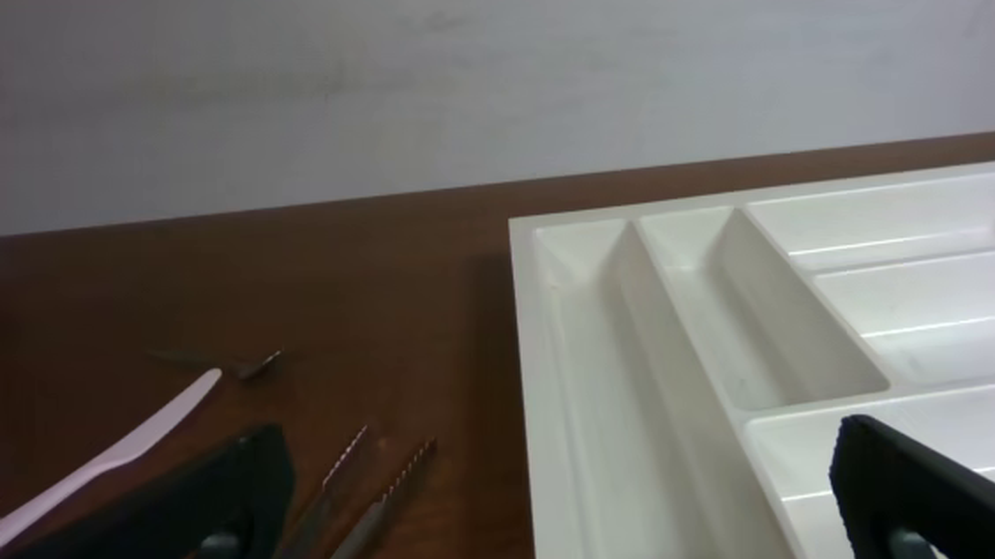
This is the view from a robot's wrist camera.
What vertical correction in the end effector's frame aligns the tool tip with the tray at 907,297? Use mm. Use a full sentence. The TCP, moving up or down in the gripper's own frame to center on the tray at 907,297, needs to go 117 mm down.
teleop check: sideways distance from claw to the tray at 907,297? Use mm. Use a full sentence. The left/right displacement of the tray at 907,297 relative to the tool tip is 218 mm right.
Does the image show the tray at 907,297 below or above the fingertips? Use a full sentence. The tray at 907,297 appears above the fingertips in the image.
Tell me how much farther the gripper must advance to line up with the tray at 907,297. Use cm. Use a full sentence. The remaining forward travel before the fingers are even with the tray at 907,297 is 24.3 cm.
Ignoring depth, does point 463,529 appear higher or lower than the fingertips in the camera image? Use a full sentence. In the camera image, point 463,529 appears lower than the fingertips.
